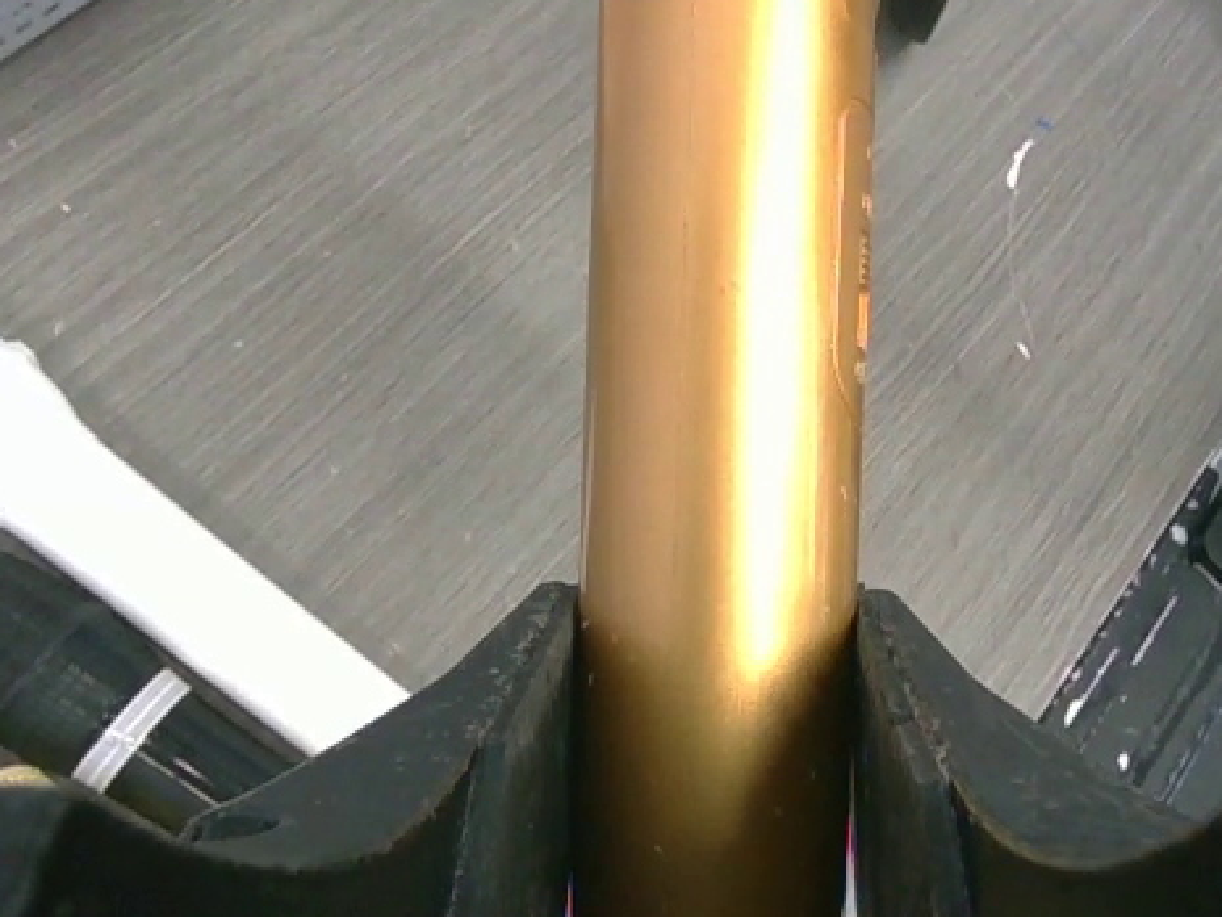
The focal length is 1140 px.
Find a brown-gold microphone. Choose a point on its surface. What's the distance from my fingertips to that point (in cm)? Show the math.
Where the fingertips would meet: at (706, 608), depth ≈ 14.9 cm
Brown-gold microphone: at (726, 337), depth ≈ 12.3 cm
Forward = object depth - fingertip depth = 12.3 - 14.9 = -2.6 cm
Right of the fingertips ≈ 0.3 cm
Down from the fingertips ≈ -3.2 cm
Distance = sqrt(forward^2 + right^2 + down^2) = sqrt((-2.6)^2 + 0.3^2 + (-3.2)^2) = 4.1 cm
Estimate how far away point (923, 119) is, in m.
0.50
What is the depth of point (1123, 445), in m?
0.49
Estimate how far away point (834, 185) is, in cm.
12.9
